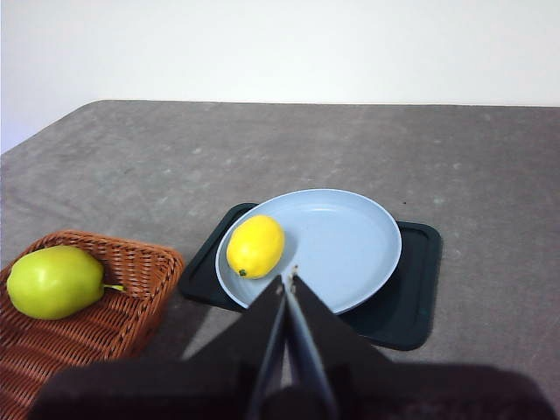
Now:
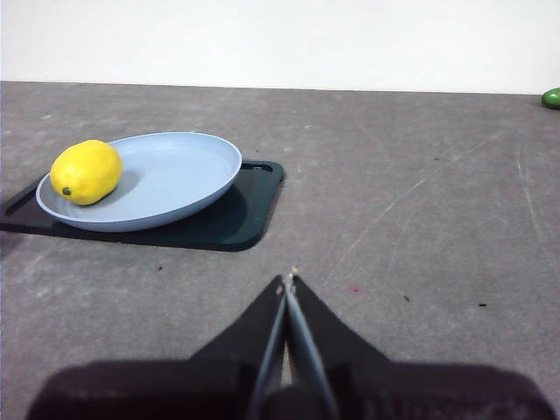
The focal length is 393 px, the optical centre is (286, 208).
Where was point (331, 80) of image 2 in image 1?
[478, 94]
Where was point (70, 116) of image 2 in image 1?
[217, 150]
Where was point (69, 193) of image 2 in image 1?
[245, 274]
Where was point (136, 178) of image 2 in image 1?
[294, 242]
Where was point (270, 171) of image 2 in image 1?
[426, 237]
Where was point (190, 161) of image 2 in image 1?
[341, 223]
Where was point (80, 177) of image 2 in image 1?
[253, 259]
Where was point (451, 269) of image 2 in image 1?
out of view
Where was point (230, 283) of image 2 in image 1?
hidden
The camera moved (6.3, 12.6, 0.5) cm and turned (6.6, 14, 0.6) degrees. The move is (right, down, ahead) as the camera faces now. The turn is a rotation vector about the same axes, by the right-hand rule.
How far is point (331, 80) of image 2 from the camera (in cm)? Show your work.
Same point in image 1: (478, 94)
Lens distortion: small
With the camera's turn undone = (478, 94) rotated by (-6.6, -14, -0.6) degrees = (366, 148)
Disparity in y = 148 - 80 = 68 px
Pixels from centre = 148 - 208 = -60 px
Depth = (focal length * move down - pixels from centre * move ahead) / disparity = (393 * 12.6 - (-60) * 0.5) / 68 = (4951.8 - (-30)) / 68 = 4981.8 / 68 = 73.3 cm
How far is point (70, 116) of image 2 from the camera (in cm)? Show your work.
Same point in image 1: (217, 150)
Lens distortion: small
With the camera's turn undone = (217, 150) rotated by (-6.6, -14, -0.6) degrees = (112, 195)
Disparity in y = 195 - 116 = 79 px
Pixels from centre = 195 - 208 = -13 px
Depth = (focal length * move down - pixels from centre * move ahead) / disparity = (393 * 12.6 - (-13) * 0.5) / 79 = (4951.8 - (-6.5)) / 79 = 4958.3 / 79 = 62.8 cm
